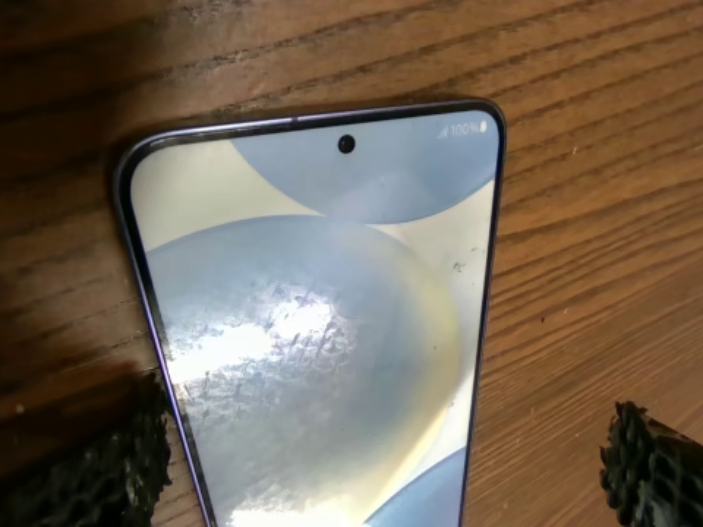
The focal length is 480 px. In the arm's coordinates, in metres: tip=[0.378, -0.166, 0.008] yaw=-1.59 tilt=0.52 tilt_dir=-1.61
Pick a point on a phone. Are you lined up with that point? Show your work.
Phone: at (308, 221)
Where the gripper would land: (343, 377)
Gap right in the picture ≈ -0.006 m
Gap up in the picture ≈ 0.040 m
Picture right, in the arm's axes = (cos(yaw), sin(yaw)) = (cos(-1.59), sin(-1.59)) = (-0.019, -1.000)
Picture up, in the arm's axes = (-sin(yaw), cos(yaw)) = (1.000, -0.019)
Move = gap right × picture right + gap up × picture up = -0.006 × (-0.019, -1.000) + 0.040 × (1.000, -0.019) = (0.040, 0.005) m
New position = tip + move = (0.378, -0.166) + (0.040, 0.005) = (0.418, -0.161) m
Distance to move = √(0.040² + 0.005²) = 0.040 m
Lined up (within 0.02 m)? 0.040 ≥ 0.02, so no
